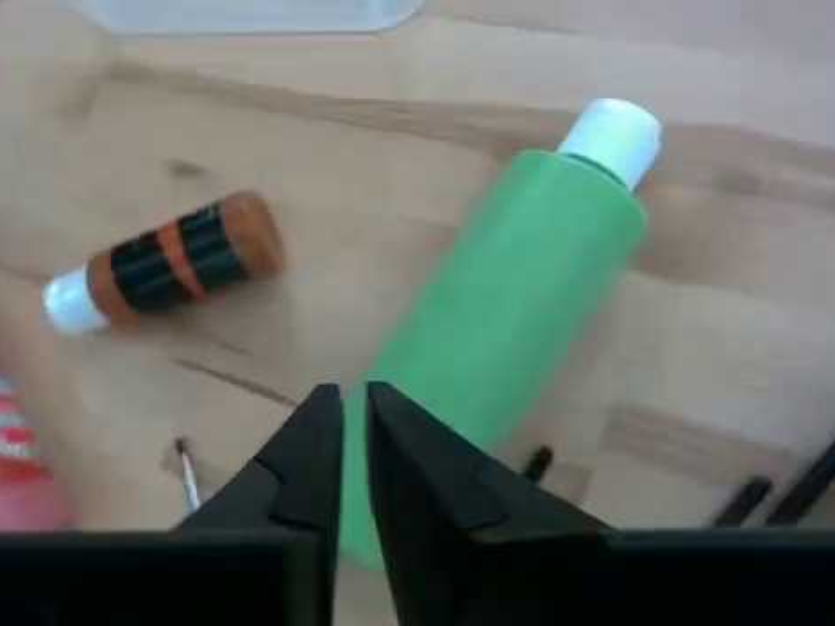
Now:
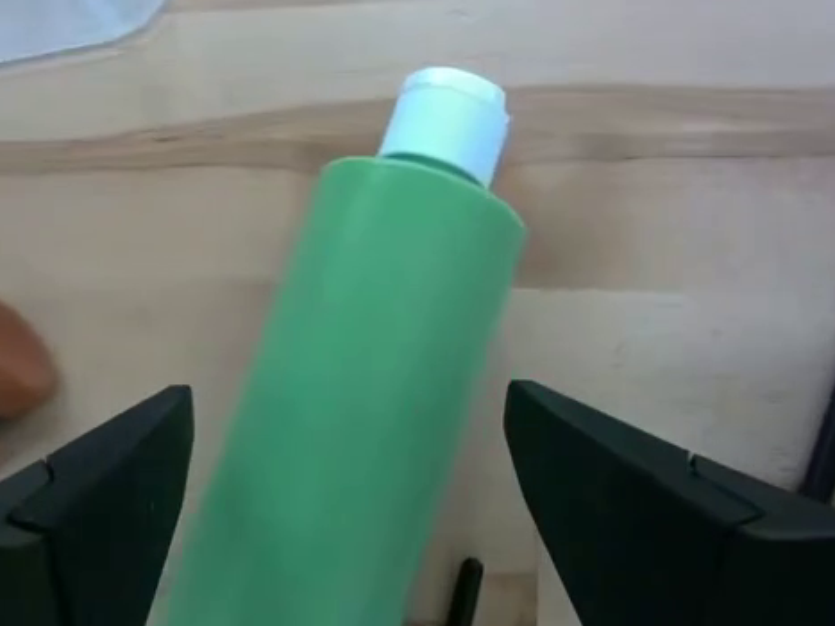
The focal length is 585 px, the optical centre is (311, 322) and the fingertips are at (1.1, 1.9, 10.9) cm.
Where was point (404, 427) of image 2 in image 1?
[528, 330]
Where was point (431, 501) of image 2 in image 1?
[531, 386]
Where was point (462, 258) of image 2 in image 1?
[597, 232]
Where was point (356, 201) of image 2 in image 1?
[533, 181]
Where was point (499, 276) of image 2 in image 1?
[621, 254]
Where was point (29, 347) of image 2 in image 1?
[274, 235]
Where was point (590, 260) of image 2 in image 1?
[700, 263]
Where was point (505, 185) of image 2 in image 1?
[644, 193]
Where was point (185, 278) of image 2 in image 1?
[387, 212]
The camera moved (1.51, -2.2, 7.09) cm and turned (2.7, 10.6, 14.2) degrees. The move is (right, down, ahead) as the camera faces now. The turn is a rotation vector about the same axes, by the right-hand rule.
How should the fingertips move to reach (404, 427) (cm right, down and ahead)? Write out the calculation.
Same point in image 1: (528, 330)
Lens distortion: small
Corrected for the turn = (528, 330) rotated by (-2.7, -10.6, -14.2) degrees = (411, 318)
Shift in y = 318 - 427 = -109 px
Pixels from centre = 318 - 322 = -4 px
Depth = (focal length * move down - pixels from centre * move ahead) / shift = (585 * (-2.2) - (-4) * 7.09) / (-109) = (-1287 - (-28.36)) / (-109) = -1258.64 / (-109) = 11.5 cm
Right of the camera = (x - centre x) * depth / focal length = (404 - 311) * 11.5 / 585 = 1.8 cm
Down from the camera = (y - centre y) * depth / focal length = (427 - 322) * 11.5 / 585 = 2.1 cm
From the fingertips = (right, down, depth) - fingertips = (1.8, 2.1, 11.5) - (1.1, 1.9, 10.9) = (0.7, 0.2, 0.6) cm
If I closed now, would that point be between the fingertips? maybe
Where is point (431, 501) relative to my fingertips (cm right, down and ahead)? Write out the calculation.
Same point in image 1: (531, 386)
Lens distortion: small
Corrected for the turn = (531, 386) rotated by (-2.7, -10.6, -14.2) degrees = (428, 369)
Shift in y = 369 - 501 = -132 px
Pixels from centre = 369 - 322 = 47 px
Depth = (focal length * move down - pixels from centre * move ahead) / shift = (585 * (-2.2) - 47 * 7.09) / (-132) = (-1287 - 333.23) / (-132) = -1620.23 / (-132) = 12.3 cm
Right of the camera = (x - centre x) * depth / focal length = (431 - 311) * 12.3 / 585 = 2.5 cm
Down from the camera = (y - centre y) * depth / focal length = (501 - 322) * 12.3 / 585 = 3.8 cm
From the fingertips = (right, down, depth) - fingertips = (2.5, 3.8, 12.3) - (1.1, 1.9, 10.9) = (1.4, 1.9, 1.4) cm
If I closed now, would that point be between the fingertips? no
